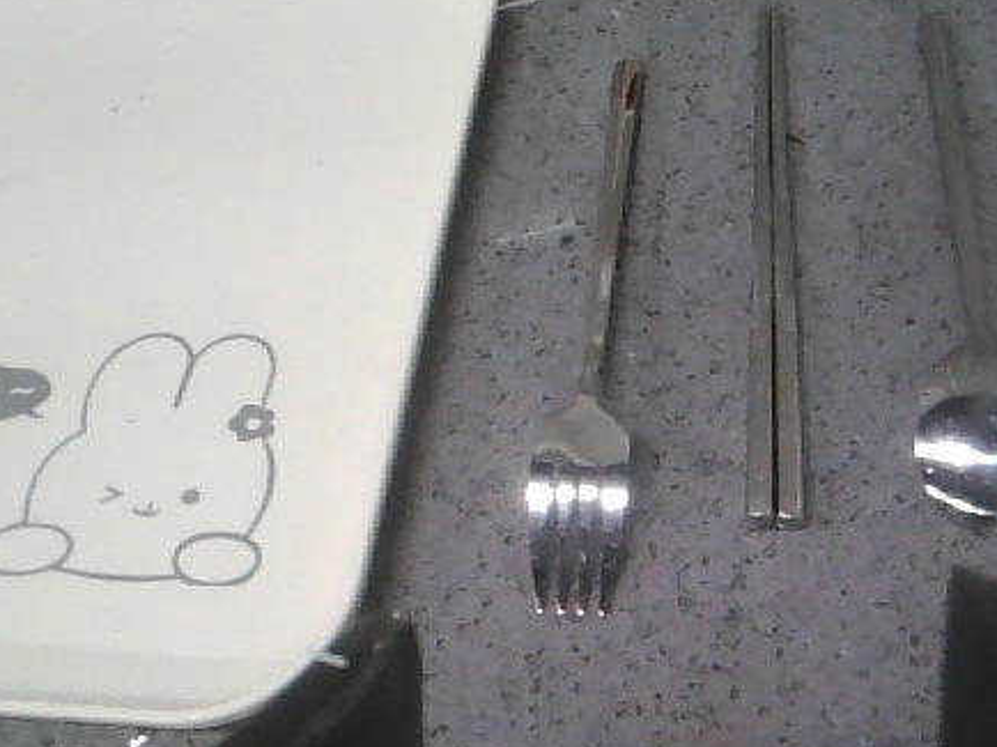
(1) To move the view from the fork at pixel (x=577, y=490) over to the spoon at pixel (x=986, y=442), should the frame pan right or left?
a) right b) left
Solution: a
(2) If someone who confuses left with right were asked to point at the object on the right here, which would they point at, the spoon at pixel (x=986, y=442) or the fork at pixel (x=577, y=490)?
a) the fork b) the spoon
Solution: a
